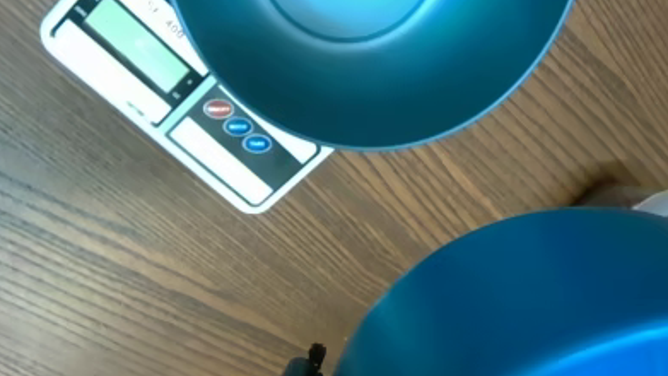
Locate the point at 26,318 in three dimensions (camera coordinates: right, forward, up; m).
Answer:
(-0.189, 0.342, -0.081)

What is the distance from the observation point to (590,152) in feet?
1.26

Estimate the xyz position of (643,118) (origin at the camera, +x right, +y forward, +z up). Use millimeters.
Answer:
(215, 382, 48)

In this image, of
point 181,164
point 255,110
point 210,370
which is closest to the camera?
point 255,110

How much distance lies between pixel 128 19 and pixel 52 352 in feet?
0.72

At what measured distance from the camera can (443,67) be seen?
263 mm

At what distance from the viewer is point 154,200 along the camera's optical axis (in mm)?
331

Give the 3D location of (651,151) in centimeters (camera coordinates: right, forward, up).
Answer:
(22.9, 39.4, 2.6)

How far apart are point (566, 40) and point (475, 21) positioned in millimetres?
116

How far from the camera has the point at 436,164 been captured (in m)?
0.36

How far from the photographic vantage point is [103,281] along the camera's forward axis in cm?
34.3

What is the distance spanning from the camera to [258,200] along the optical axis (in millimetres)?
328

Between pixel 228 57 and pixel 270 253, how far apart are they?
0.536ft

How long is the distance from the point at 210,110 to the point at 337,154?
0.276 ft

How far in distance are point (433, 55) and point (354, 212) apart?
127 mm

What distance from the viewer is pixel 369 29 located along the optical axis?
278 millimetres

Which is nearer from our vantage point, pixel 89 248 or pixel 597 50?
pixel 89 248

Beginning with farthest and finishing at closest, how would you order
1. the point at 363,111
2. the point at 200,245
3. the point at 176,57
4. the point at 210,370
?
the point at 210,370
the point at 200,245
the point at 176,57
the point at 363,111

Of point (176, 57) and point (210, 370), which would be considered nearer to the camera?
point (176, 57)

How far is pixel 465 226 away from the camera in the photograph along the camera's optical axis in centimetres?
38.3

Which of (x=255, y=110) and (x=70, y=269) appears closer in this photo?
(x=255, y=110)

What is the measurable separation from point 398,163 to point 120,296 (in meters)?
0.20

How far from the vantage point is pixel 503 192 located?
38.0 cm
